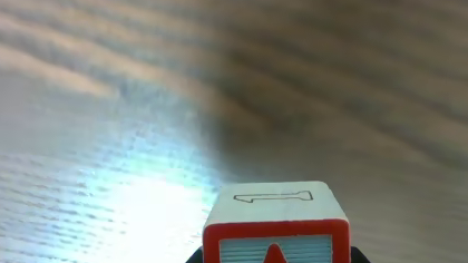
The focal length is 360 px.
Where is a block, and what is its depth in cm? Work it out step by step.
Position in the image: (276, 230)
Opposite edges: (204, 259), (349, 259)
Size in pixels = 349 − 204 = 145 px
Actual size ≈ 2.9 cm
Distance from the camera = focal length × actual size ÷ size in pixels = 360 × 2.9 ÷ 145 = 7.2 cm
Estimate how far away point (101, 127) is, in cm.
14.3
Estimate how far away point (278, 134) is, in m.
0.151
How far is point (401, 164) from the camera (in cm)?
15.9
